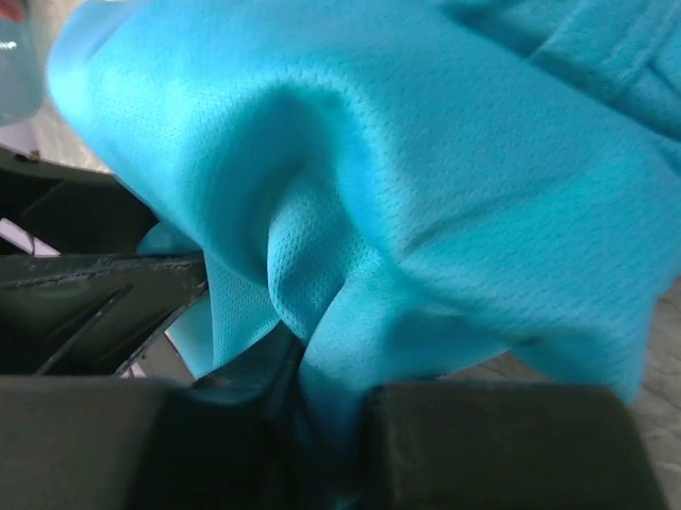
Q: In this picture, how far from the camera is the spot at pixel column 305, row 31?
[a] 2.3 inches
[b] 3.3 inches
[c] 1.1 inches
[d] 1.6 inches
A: b
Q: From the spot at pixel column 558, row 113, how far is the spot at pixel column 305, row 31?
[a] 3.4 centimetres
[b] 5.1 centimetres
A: b
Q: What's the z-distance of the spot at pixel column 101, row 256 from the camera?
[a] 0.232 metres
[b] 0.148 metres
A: b
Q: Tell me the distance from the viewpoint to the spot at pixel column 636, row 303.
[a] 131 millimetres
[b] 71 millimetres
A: b
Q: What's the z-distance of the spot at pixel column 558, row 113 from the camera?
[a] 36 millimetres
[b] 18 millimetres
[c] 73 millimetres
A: c
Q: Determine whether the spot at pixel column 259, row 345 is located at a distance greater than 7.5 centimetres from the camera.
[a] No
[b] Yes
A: b
